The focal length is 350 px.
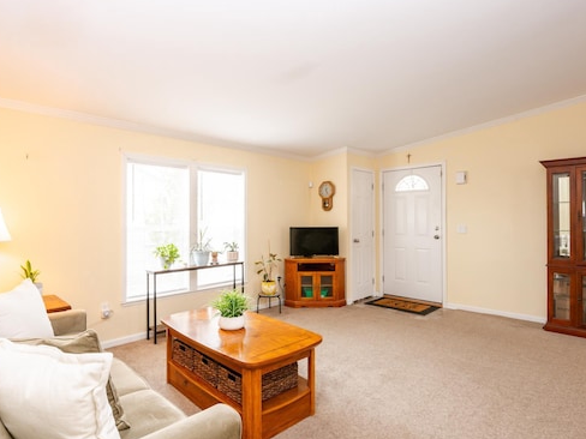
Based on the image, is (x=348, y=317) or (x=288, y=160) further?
(x=288, y=160)

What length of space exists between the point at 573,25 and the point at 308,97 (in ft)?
6.62

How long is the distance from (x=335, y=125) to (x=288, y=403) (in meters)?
3.14

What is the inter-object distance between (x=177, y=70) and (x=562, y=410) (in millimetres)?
3610

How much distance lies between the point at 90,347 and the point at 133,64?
2.01m

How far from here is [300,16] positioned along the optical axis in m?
2.13

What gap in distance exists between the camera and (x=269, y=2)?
1.99m

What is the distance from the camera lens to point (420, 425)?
2.21 metres

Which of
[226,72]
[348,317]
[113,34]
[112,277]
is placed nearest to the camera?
[113,34]

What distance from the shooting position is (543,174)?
441 cm

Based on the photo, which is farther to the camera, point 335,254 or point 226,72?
point 335,254

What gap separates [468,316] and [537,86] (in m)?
2.80

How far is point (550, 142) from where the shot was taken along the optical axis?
438cm

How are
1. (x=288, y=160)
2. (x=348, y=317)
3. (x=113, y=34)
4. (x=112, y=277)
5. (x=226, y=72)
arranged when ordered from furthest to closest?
1. (x=288, y=160)
2. (x=348, y=317)
3. (x=112, y=277)
4. (x=226, y=72)
5. (x=113, y=34)

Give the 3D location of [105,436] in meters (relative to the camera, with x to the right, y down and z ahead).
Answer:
(-0.56, 0.64, 0.98)

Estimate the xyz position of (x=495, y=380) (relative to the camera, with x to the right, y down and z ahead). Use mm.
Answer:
(1575, 1267, 2827)

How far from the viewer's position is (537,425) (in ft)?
7.35

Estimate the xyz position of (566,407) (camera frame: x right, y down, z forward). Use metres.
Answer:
(1.83, 1.27, 2.46)

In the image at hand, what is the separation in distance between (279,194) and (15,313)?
3.81 meters

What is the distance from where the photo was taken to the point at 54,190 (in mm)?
3073

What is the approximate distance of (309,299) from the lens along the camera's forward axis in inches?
200

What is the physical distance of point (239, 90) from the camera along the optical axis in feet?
10.0

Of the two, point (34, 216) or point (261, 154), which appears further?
point (261, 154)
